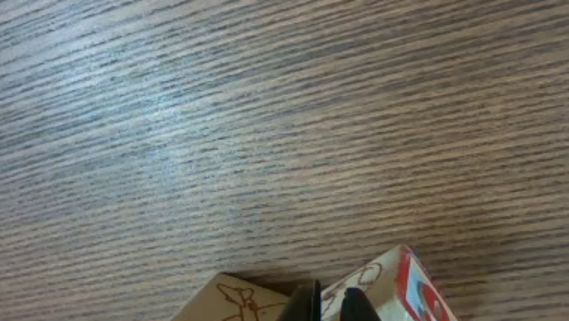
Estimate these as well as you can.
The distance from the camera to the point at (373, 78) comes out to 11.7 cm.
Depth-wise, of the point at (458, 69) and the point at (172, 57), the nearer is the point at (458, 69).
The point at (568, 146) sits 10.7 cm from the camera.
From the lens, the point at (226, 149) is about 13.3 cm away.
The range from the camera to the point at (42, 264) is 16.1 cm.
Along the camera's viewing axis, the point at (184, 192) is 14.0 cm out.
